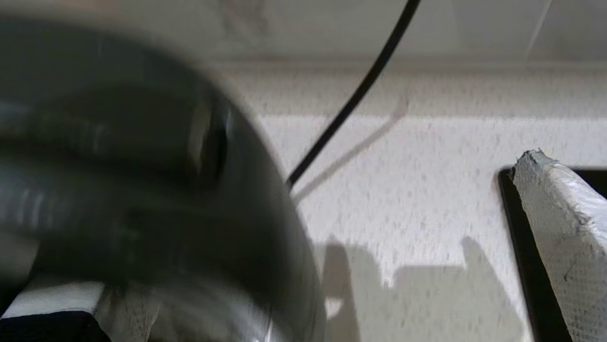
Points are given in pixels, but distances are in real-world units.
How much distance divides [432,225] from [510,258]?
51 mm

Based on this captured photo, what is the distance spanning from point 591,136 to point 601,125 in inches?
0.50

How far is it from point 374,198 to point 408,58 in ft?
0.324

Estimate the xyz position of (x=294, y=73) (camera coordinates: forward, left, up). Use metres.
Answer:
(0.313, 0.006, 0.069)

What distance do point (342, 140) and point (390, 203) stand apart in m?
0.064

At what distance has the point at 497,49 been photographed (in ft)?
0.954

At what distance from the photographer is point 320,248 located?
279 millimetres

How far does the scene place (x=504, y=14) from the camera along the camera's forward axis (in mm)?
272

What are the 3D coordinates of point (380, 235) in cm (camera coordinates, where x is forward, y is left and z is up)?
(28.3, -5.1, -4.3)

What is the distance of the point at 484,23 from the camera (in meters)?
0.277

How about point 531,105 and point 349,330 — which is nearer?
point 349,330

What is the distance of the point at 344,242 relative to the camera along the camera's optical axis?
28.1 cm

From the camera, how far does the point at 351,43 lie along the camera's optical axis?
0.965ft

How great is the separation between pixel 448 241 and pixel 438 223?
15 mm

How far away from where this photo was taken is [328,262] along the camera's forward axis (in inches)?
10.74

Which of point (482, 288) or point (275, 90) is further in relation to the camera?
point (275, 90)

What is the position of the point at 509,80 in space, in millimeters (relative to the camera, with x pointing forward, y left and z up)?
(308, -148, 64)

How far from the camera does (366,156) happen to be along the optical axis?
32.4cm

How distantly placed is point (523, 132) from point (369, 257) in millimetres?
153

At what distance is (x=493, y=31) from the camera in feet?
0.922
